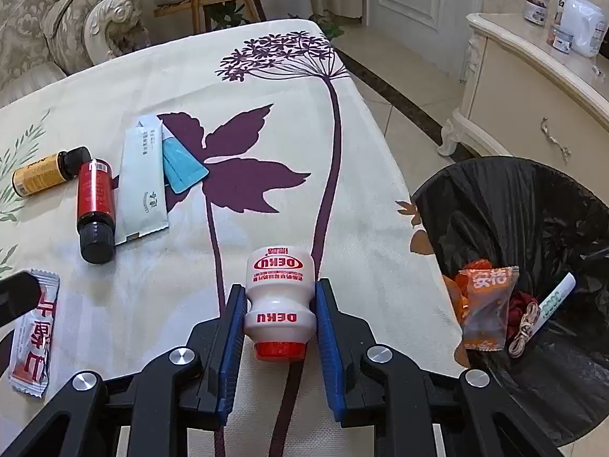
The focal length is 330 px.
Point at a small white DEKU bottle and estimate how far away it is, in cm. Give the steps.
Position in the image: (279, 303)
Endpoints: (249, 302), (309, 304)
Size in pixels = √((309 − 249)² + (304 − 302)²) = 60 px
True size ≈ 2.0 cm
Depth = focal length × true size / size in pixels = 330 × 2.0 / 60 = 11.0 cm
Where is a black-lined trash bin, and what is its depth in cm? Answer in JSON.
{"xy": [536, 239], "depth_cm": 27.6}
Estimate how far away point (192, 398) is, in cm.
6.7
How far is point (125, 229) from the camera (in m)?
0.170
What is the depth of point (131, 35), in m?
1.031
